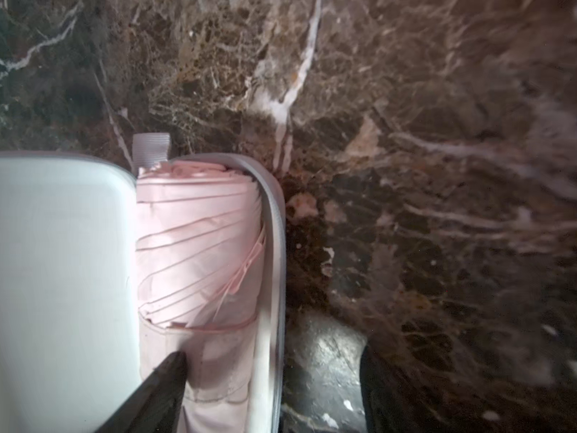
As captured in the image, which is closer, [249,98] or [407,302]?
[407,302]

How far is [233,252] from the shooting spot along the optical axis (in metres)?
0.09

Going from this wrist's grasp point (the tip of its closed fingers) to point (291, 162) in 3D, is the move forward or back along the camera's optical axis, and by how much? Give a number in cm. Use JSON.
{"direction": "forward", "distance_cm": 2.0}

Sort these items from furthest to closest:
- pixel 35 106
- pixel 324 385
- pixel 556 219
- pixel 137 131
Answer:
pixel 35 106 → pixel 137 131 → pixel 324 385 → pixel 556 219

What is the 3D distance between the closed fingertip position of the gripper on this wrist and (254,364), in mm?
13

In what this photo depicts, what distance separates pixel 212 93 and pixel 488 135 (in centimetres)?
12.1

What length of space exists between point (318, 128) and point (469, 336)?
9.2cm

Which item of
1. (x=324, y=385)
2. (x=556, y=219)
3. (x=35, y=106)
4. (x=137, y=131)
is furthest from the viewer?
(x=35, y=106)

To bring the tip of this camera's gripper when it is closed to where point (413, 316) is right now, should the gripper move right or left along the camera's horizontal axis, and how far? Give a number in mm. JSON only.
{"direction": "right", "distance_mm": 54}

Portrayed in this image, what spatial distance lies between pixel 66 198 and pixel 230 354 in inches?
3.95

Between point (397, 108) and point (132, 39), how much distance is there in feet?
0.56

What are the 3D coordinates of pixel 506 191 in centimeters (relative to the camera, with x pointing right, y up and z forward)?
(7.0, 0.7, 8.3)

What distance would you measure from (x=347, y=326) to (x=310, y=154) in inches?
2.84

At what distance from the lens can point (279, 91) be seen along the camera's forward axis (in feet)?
0.37

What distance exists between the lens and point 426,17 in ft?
0.29

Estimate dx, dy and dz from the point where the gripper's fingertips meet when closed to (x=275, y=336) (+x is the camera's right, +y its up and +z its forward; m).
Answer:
(0.001, 0.008, 0.003)

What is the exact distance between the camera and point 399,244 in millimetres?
97

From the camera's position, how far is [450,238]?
0.296 ft

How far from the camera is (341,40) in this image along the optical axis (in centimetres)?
10.1

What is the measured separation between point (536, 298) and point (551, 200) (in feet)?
0.10

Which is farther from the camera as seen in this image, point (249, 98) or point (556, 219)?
point (249, 98)

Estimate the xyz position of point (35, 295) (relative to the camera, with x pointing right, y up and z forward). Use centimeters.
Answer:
(-11.4, -3.3, 10.0)

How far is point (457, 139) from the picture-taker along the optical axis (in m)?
0.09

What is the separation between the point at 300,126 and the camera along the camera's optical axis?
0.11m

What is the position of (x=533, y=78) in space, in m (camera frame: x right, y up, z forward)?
(0.073, 0.039, 0.079)

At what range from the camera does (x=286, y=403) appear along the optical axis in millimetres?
123

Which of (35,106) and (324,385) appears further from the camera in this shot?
(35,106)
